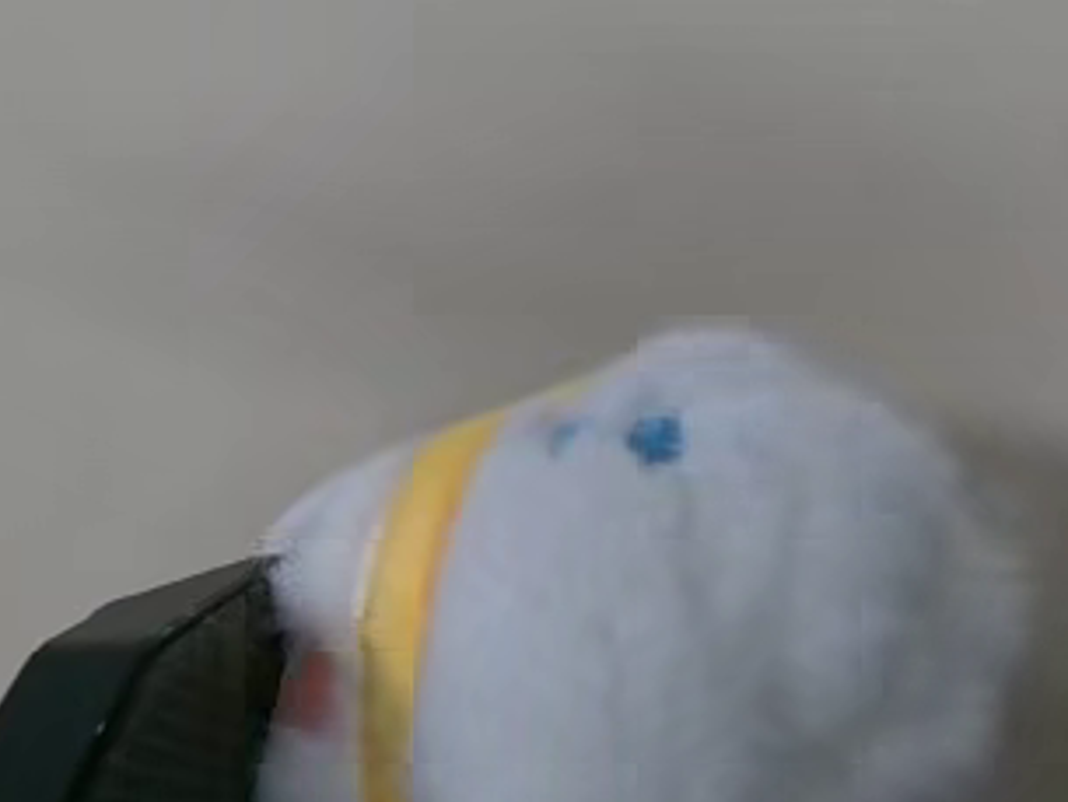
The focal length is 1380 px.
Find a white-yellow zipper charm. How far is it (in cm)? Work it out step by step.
Pixel: (642, 691)
Opposite edges: (290, 699), (1002, 758)
Size in the image = sqrt((1002 - 290)^2 + (758 - 699)^2) = 714 px
True size: about 4.8 cm
Distance from the camera = focal length * true size / size in the image = 1380 * 4.8 / 714 = 9.3 cm
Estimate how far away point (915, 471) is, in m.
0.096
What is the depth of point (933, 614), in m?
0.092
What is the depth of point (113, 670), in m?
0.075
